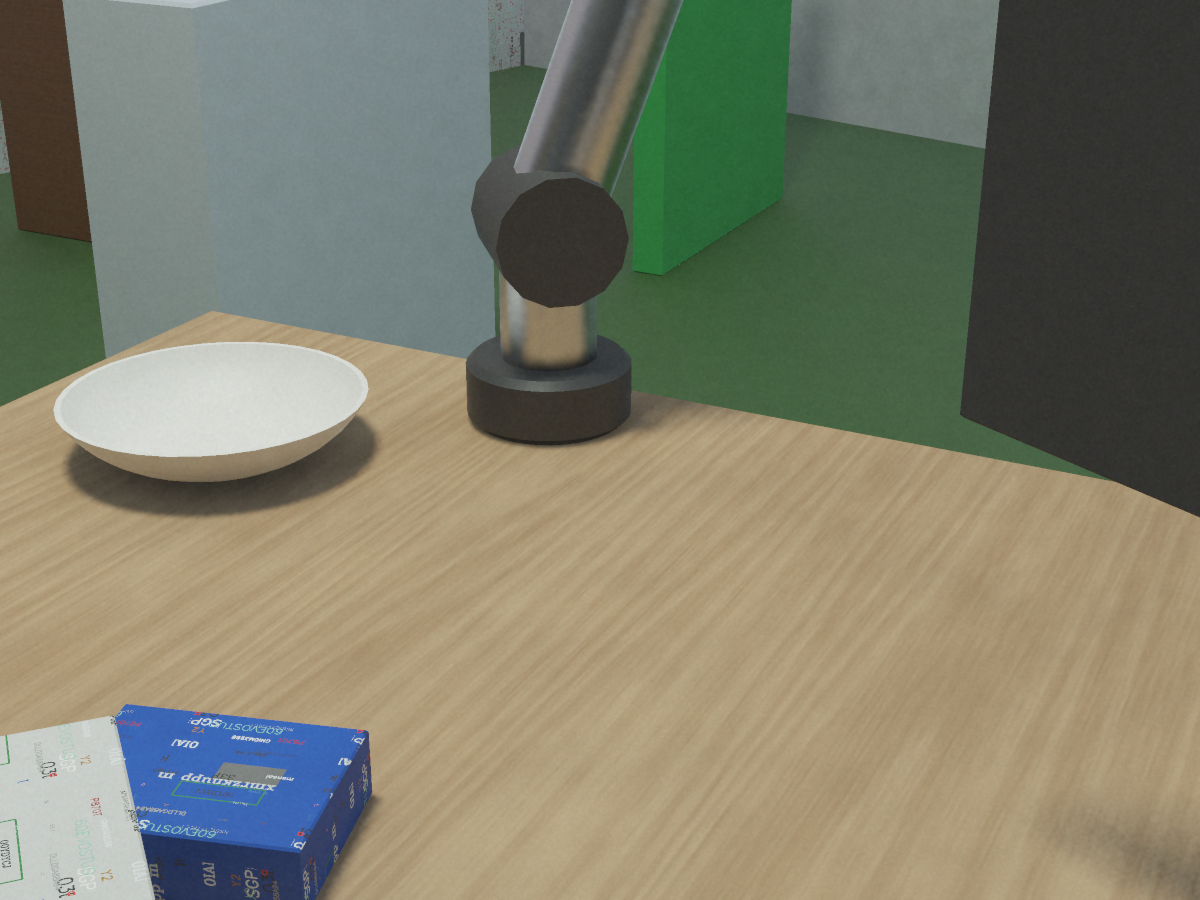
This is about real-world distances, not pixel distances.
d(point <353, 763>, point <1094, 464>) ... 25.8 cm
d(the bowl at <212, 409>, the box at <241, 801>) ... 39.1 cm
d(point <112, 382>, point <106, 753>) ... 43.6 cm
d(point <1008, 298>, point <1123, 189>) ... 5.4 cm
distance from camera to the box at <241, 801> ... 54.3 cm
